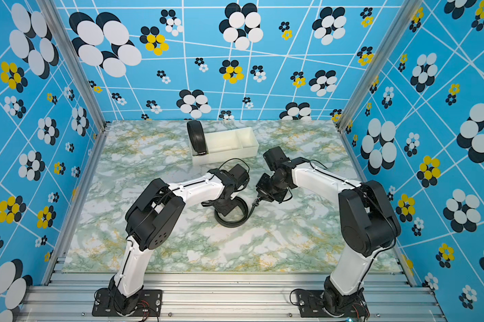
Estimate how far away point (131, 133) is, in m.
1.198
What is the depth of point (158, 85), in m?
1.095
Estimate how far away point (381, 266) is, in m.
0.819
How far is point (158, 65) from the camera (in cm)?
103.3
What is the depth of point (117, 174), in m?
1.056
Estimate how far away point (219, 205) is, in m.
0.836
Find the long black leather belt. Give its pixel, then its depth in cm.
(198, 143), 97.5 cm
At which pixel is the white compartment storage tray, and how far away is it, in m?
(234, 144), 1.135 m
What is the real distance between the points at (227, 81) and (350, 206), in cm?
74.8
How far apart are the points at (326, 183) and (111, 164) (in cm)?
85.0
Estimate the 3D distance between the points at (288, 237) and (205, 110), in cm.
66.2
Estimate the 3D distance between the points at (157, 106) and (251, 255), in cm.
76.3
